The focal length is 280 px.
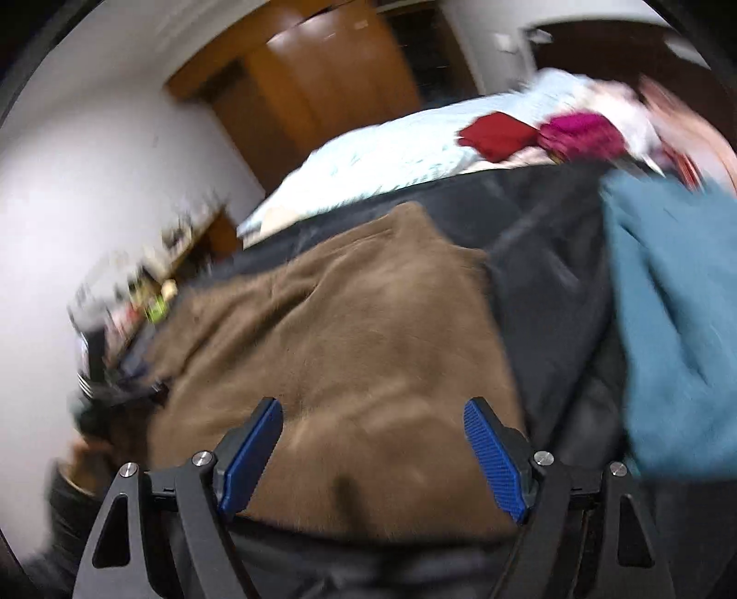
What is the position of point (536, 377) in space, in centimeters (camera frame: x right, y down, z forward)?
(10.2, 3.3, 15.3)

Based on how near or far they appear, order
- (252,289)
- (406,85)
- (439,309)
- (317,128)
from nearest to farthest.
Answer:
1. (439,309)
2. (252,289)
3. (406,85)
4. (317,128)

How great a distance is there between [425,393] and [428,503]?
59mm

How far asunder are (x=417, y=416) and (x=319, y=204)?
3.070 ft

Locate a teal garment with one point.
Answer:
(677, 322)

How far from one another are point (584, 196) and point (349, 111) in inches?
124.09

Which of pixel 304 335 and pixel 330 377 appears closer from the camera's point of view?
pixel 330 377

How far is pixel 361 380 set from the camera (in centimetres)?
16.5

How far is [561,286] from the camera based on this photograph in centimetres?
18.2

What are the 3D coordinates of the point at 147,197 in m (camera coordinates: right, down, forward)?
(-2.129, -1.199, 1.850)

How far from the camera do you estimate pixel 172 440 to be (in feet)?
0.669

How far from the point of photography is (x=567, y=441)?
12.1 cm

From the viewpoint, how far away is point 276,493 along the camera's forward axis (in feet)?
0.445

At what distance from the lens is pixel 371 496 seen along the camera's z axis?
0.390 feet

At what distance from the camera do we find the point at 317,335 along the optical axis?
0.671 ft

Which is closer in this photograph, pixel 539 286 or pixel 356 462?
pixel 356 462

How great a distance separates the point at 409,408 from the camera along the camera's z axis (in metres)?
0.142

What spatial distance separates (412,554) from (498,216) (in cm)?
30.0
